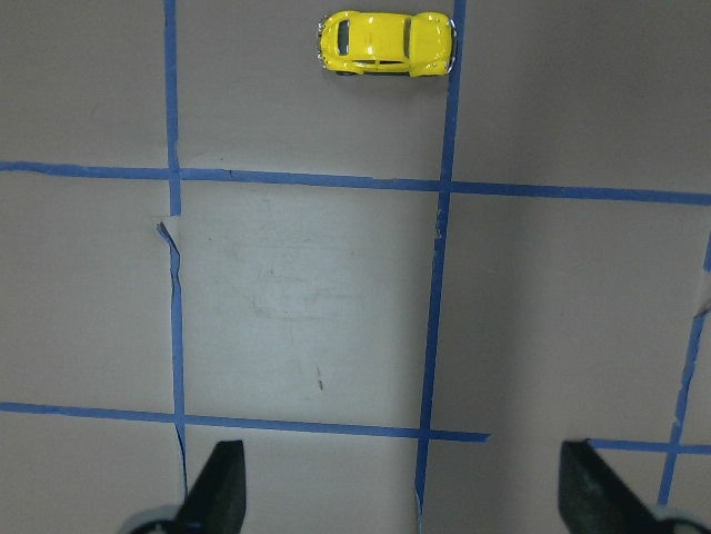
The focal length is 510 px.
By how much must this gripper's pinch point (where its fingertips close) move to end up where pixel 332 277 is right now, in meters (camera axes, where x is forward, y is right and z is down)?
(0.315, -0.037, -0.048)

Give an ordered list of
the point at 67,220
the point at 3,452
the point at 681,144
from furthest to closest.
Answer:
the point at 3,452
the point at 67,220
the point at 681,144

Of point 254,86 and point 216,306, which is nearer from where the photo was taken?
point 254,86

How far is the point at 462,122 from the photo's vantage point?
0.444 m

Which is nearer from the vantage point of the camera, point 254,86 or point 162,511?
point 254,86

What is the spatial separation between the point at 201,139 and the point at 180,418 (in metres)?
0.273

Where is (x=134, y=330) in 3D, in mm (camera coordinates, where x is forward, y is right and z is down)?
(494, -217, 62)

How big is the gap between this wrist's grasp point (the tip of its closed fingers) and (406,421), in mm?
357

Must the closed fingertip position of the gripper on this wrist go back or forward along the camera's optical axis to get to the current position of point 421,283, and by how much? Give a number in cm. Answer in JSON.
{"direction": "forward", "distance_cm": 31.4}

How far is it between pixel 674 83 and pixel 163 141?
0.441 meters

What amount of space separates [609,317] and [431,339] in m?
0.165

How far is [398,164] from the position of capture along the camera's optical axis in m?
0.453

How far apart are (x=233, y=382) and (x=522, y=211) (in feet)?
1.035

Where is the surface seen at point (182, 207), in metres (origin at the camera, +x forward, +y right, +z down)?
(0.467, -0.161, -0.053)

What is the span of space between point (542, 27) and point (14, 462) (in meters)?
0.656

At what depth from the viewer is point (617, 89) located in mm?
433

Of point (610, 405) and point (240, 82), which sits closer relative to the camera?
point (240, 82)

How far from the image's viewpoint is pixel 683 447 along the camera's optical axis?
0.500 meters

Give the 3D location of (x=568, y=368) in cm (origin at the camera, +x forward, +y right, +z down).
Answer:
(48.6, 19.7, 9.7)

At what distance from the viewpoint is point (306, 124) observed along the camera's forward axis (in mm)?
449

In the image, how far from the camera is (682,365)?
0.482 m

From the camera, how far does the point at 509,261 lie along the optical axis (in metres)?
0.467

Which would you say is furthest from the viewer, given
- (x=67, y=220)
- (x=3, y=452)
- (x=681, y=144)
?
(x=3, y=452)

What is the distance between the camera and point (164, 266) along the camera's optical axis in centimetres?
47.9

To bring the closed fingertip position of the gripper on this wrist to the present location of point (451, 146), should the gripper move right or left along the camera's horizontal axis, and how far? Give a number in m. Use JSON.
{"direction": "right", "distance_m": 0.068}

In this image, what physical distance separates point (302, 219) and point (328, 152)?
64 millimetres

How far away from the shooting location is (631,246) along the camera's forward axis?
1.509ft
